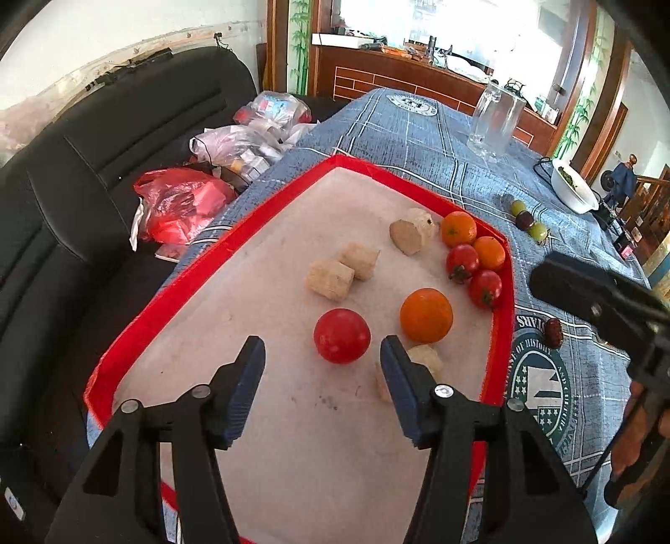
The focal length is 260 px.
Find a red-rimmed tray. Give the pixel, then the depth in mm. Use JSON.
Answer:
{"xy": [201, 268], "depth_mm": 151}

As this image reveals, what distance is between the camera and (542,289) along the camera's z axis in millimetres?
87

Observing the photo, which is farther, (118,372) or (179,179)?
(179,179)

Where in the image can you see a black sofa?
(84,168)

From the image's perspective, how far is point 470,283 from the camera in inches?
7.37

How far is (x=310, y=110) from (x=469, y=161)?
0.771m

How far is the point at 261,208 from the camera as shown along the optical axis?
184 millimetres

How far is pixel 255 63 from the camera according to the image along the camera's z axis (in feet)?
3.761

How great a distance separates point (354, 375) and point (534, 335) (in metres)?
0.182

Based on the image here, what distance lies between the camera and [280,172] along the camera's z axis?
0.251 metres

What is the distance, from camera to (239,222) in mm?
171

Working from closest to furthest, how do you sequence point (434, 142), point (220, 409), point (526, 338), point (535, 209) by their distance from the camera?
point (220, 409)
point (526, 338)
point (535, 209)
point (434, 142)

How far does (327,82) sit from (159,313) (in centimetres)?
132.8

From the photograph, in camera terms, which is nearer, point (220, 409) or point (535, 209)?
point (220, 409)

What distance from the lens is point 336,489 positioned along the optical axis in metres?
0.105

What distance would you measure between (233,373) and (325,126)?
1.259ft

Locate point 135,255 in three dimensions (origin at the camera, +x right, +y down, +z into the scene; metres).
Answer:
(-0.527, -0.055, 0.591)

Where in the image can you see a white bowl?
[574, 188]

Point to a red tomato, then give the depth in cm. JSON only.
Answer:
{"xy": [342, 336], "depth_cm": 13.5}

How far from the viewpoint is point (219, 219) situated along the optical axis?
0.702 feet

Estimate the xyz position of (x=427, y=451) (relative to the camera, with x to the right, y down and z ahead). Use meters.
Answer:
(0.064, 0.108, 0.121)
